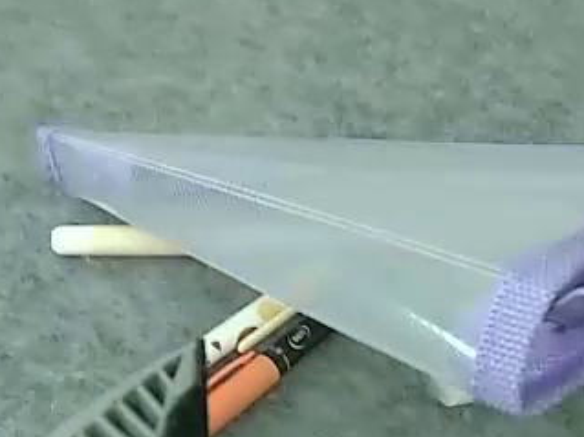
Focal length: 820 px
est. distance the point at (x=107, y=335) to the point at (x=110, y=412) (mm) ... 193
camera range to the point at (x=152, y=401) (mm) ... 115
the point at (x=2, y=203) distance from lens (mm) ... 324
